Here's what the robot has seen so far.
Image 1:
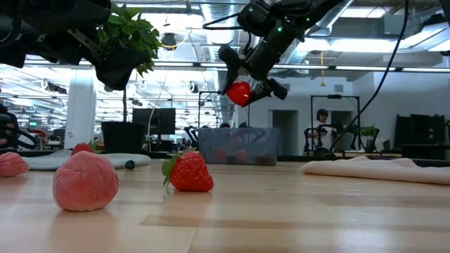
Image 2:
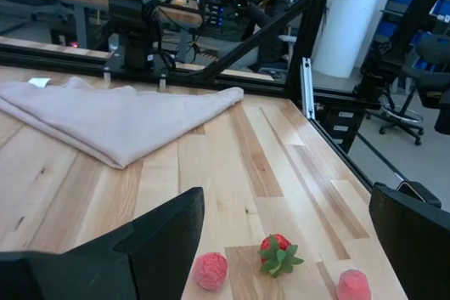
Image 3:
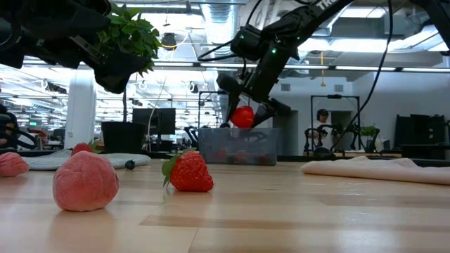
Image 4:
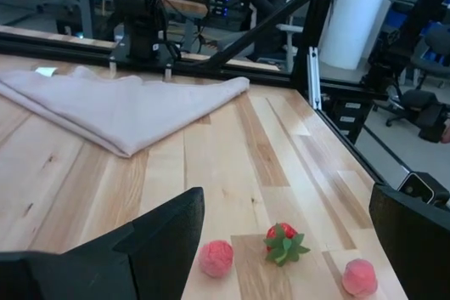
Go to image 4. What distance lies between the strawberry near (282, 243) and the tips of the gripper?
150 millimeters
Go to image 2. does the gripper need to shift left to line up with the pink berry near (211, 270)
Yes
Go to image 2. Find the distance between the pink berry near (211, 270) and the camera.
224 millimeters
